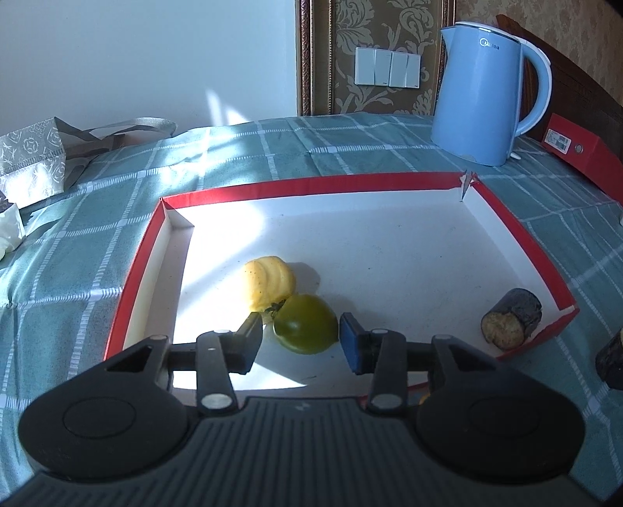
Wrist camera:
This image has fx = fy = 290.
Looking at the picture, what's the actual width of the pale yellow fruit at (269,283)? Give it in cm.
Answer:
3.1 cm
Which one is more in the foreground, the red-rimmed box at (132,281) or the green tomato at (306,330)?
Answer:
the green tomato
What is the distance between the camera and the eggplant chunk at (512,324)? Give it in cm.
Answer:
13.9 cm
